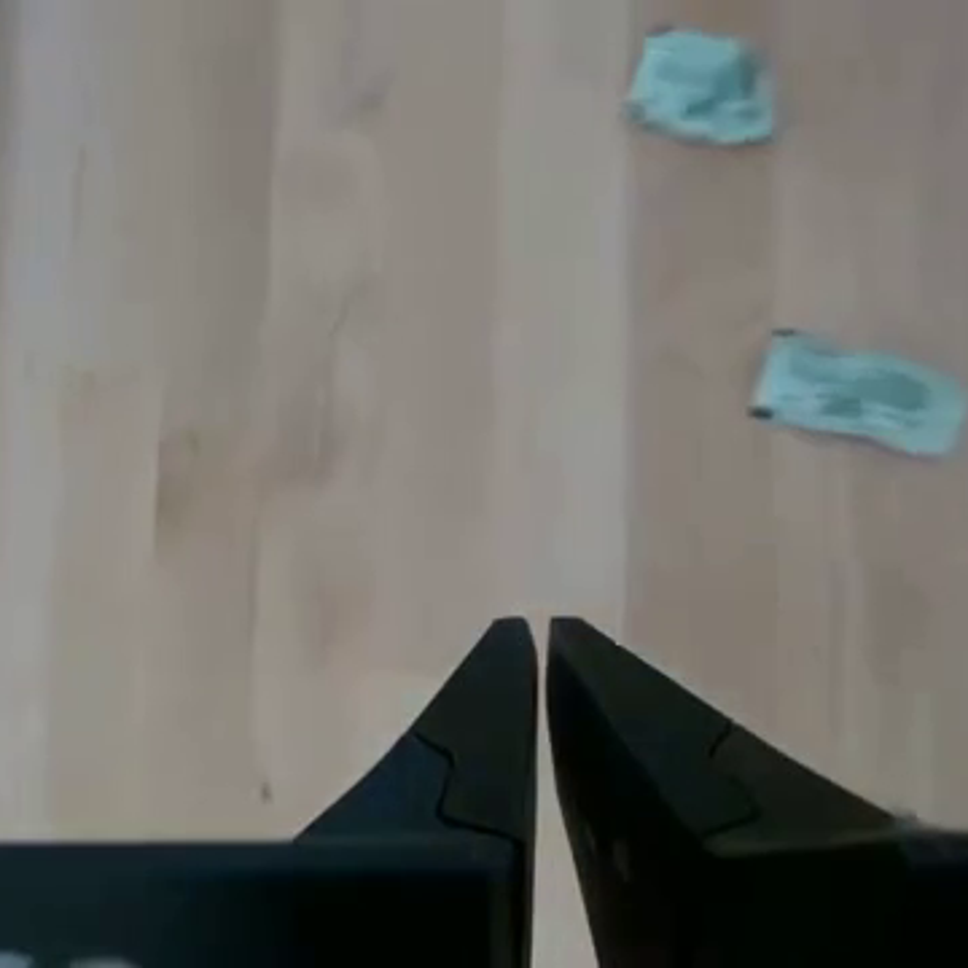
Q1. What's the camera's distance to the pale green Stevia packet located at 859,393?
A1. 0.272 m

Q2. Where's the pale green Stevia packet located at 859,393 relative to the claw, left or right?
A2. Right

